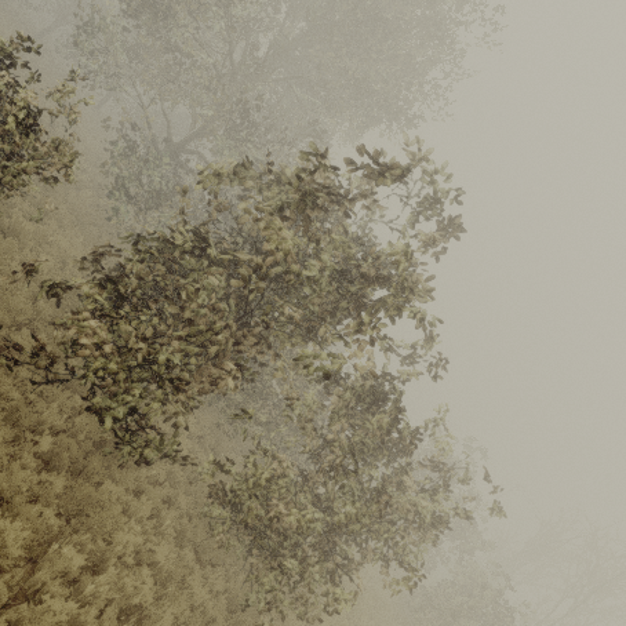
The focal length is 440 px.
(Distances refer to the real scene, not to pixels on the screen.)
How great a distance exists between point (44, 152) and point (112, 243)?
10.3 meters

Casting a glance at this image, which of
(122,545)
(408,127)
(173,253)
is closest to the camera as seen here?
(122,545)

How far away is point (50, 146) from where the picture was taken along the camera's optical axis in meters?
5.87

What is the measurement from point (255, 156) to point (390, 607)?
17982 mm

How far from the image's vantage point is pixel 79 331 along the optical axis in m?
5.57

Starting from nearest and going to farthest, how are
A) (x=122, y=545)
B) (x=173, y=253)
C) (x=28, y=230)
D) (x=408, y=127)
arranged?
(x=122, y=545)
(x=173, y=253)
(x=28, y=230)
(x=408, y=127)

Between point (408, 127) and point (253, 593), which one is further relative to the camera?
point (408, 127)

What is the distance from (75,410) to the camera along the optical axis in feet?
26.3

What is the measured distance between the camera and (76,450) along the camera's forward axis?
6.84m

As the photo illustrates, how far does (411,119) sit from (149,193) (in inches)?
407

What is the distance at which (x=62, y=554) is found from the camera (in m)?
5.50

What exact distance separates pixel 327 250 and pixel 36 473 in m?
5.68

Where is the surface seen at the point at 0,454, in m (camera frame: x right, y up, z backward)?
(-4.27, -1.93, -5.49)

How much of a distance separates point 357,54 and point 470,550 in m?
22.3

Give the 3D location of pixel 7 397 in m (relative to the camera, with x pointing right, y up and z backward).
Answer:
(-4.53, -1.26, -6.01)

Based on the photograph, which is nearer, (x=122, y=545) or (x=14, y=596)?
(x=14, y=596)

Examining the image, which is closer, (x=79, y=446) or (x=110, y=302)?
(x=110, y=302)

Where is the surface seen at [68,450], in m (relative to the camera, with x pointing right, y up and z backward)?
(-4.09, -2.29, -6.81)

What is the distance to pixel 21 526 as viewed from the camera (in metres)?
4.88

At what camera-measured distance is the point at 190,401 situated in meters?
7.08

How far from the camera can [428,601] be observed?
2005 cm

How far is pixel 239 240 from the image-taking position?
1014 cm

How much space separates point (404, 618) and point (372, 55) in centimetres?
2133
